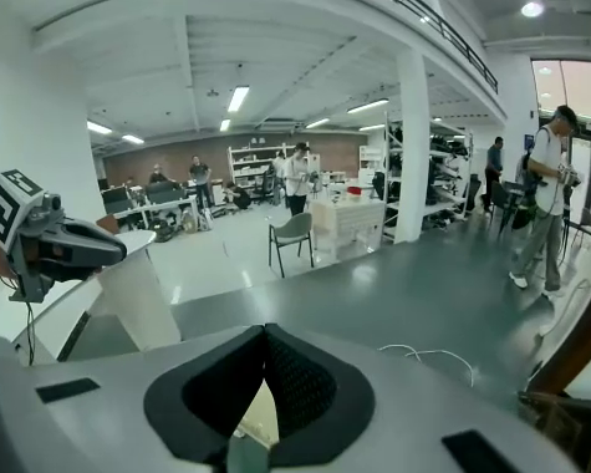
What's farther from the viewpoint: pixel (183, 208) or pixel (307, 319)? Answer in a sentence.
That would be pixel (183, 208).
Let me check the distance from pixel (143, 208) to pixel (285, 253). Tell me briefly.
Straight line: 3.20 m.
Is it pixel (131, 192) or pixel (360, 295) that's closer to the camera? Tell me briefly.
Closer: pixel (360, 295)
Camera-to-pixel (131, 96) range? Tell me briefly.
Estimated at 2.03 m.
